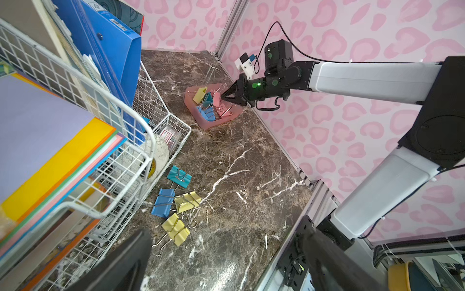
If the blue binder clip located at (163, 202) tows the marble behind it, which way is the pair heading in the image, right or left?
Left.
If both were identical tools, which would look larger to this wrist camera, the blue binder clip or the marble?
The blue binder clip.
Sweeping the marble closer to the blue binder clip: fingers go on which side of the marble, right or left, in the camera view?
Right.
